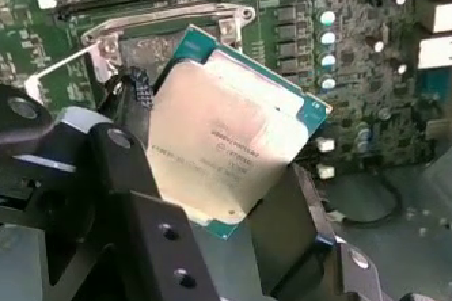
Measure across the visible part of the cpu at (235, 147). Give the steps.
Real span ≈ 4.3 cm
Opposite edges: (153, 98), (280, 174)
Span in pixels = √((280 − 153)² + (174 − 98)²) = 148 px
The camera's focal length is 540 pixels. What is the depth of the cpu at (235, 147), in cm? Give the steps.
Depth = focal length × real span / span in pixels = 540 × 4.3 / 148 = 15.7 cm
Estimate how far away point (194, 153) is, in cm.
15.3
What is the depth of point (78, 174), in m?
0.109
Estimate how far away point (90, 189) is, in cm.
10.9
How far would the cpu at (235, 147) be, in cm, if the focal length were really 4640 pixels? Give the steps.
Depth = focal length × real span / span in pixels = 4640 × 4.3 / 148 = 134.8 cm
